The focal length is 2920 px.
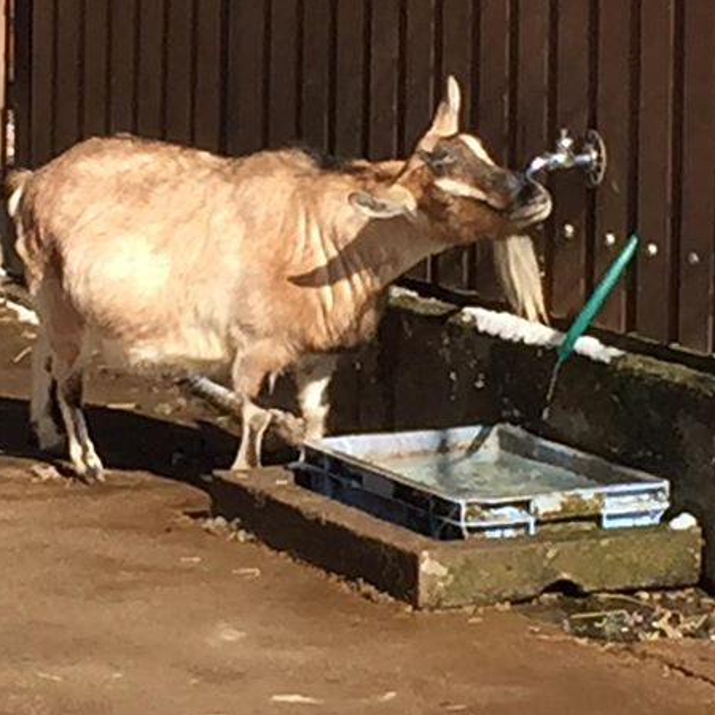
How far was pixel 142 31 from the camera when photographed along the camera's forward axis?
9.93 metres

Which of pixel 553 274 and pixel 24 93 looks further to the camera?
pixel 24 93

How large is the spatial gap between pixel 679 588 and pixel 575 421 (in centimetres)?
65

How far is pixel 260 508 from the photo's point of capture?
751 cm

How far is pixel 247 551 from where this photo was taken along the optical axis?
7.43 m

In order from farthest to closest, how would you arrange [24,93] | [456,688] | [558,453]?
1. [24,93]
2. [558,453]
3. [456,688]

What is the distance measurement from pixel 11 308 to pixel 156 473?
2.60 metres

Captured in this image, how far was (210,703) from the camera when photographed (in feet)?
20.1

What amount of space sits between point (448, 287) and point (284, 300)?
697 millimetres

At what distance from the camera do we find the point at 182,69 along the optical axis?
9708 mm

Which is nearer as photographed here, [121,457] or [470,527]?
[470,527]

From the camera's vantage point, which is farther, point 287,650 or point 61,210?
point 61,210

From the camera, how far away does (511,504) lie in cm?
701

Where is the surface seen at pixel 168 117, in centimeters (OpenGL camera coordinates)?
(-64, 81, -978)

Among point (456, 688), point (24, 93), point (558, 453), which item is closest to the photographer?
point (456, 688)

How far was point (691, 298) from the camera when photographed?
739 cm

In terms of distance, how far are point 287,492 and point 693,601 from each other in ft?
3.56

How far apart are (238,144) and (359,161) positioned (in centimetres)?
117

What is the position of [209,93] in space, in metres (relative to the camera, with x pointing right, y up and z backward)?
(-0.49, 0.87, -9.55)

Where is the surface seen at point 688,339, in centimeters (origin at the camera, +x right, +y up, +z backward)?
(84, 4, -743)

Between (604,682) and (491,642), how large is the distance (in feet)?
1.26

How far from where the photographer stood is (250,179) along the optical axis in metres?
8.12

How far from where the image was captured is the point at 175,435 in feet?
29.3
